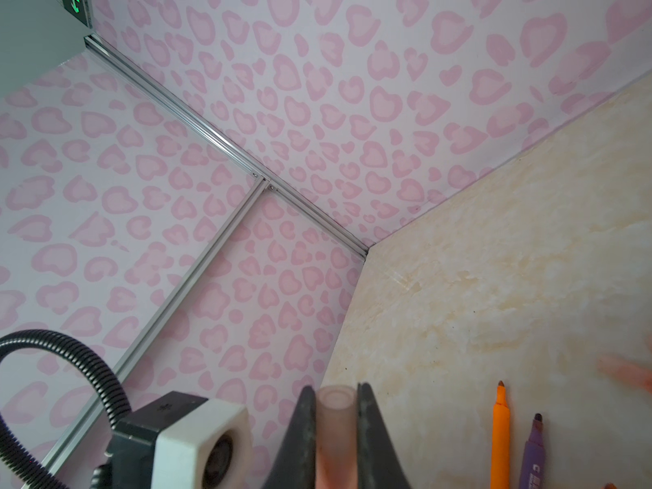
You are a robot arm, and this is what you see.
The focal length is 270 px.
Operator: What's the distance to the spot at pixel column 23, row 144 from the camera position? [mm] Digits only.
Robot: 633
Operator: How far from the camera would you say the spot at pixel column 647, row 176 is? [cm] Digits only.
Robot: 29.2
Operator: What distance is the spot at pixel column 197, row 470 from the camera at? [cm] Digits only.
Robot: 10.0
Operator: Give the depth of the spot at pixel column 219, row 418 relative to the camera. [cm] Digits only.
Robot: 11.6
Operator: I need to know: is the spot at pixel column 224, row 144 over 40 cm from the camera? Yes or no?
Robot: Yes.
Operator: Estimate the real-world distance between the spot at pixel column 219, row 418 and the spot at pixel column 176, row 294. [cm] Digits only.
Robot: 60.3
